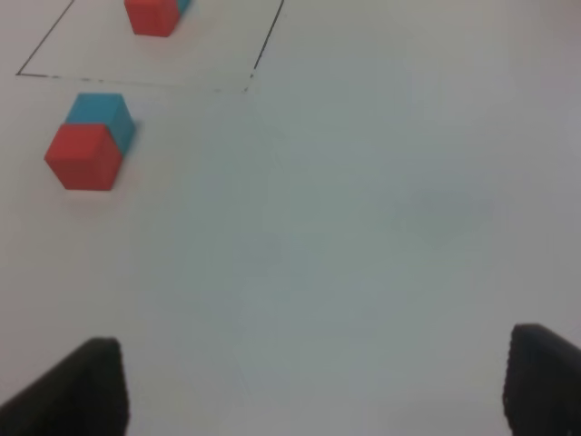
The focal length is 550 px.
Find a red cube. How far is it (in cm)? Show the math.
Pixel: (83, 156)
Endpoints: (44, 157), (122, 157)
Size in the image = 122 − 44 = 78 px
Real size ≈ 6.4 cm
Distance = focal length × real size / size in the image = 550 × 6.4 / 78 = 45.1 cm
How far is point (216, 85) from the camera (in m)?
0.561
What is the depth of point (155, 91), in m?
0.560
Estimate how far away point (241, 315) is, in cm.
39.5
